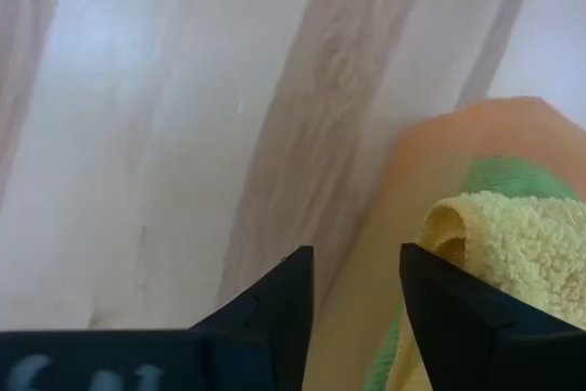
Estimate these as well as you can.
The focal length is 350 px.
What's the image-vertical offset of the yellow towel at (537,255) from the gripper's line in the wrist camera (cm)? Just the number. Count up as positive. 1.2
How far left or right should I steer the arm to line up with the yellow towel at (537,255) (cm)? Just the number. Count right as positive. 4.4
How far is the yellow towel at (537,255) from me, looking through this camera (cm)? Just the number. 8.8
